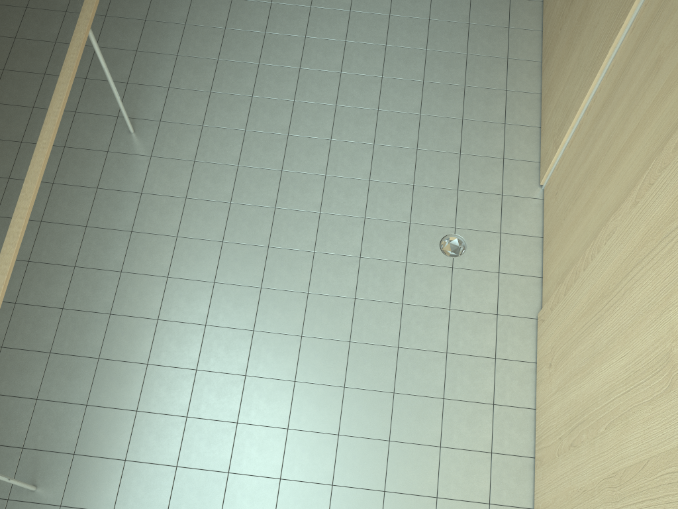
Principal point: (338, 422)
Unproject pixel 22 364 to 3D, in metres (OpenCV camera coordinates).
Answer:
(-2.06, -0.38, 3.65)

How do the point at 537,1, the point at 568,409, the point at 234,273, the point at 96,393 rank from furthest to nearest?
1. the point at 537,1
2. the point at 234,273
3. the point at 96,393
4. the point at 568,409

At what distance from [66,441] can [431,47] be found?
4.06 metres

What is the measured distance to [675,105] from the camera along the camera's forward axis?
7.80ft

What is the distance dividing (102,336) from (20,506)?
1.18 meters

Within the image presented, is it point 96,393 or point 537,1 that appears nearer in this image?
point 96,393

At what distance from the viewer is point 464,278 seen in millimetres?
3886

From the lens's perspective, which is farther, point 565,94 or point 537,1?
point 537,1

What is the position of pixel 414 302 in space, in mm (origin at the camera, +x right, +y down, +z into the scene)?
(515, -818, 3825)

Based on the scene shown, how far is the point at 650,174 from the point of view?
8.05ft

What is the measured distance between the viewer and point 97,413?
357 centimetres

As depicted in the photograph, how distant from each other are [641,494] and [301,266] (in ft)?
8.53

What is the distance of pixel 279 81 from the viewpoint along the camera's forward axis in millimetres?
4349

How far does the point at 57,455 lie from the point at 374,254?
97.0 inches

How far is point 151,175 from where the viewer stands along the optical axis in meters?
4.08

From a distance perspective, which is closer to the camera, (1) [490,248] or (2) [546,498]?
(2) [546,498]

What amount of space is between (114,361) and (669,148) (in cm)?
321

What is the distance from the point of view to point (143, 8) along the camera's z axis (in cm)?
454

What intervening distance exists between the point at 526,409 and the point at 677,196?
1.62 metres

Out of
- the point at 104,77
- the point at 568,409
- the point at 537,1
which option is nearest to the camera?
the point at 568,409

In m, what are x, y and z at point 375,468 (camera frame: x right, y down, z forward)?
(0.23, 0.28, 3.49)

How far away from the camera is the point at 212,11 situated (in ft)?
14.9

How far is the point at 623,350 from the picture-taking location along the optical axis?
2.52m
